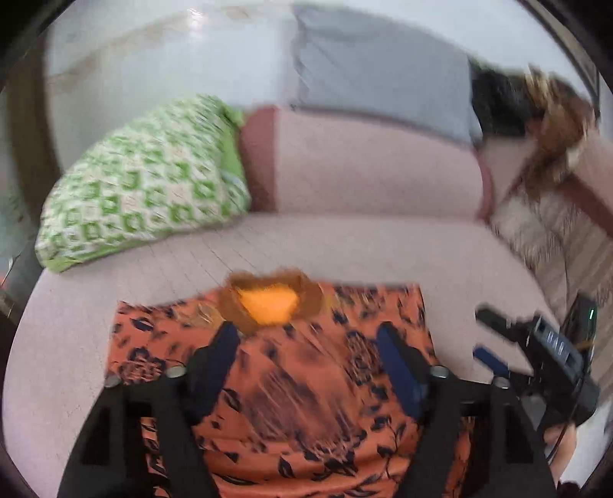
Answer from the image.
The surface at (415, 290) is it farther from camera than the surface at (326, 393)? True or false? Answer: True.
The surface at (421, 259) is it farther from camera than the surface at (441, 167)? True or false? Answer: False.
The surface at (230, 388) is it farther from camera than the surface at (259, 190)? True or false? Answer: False.
Is the surface at (453, 129) less than 1000mm out from the lens? True or false? Answer: True.
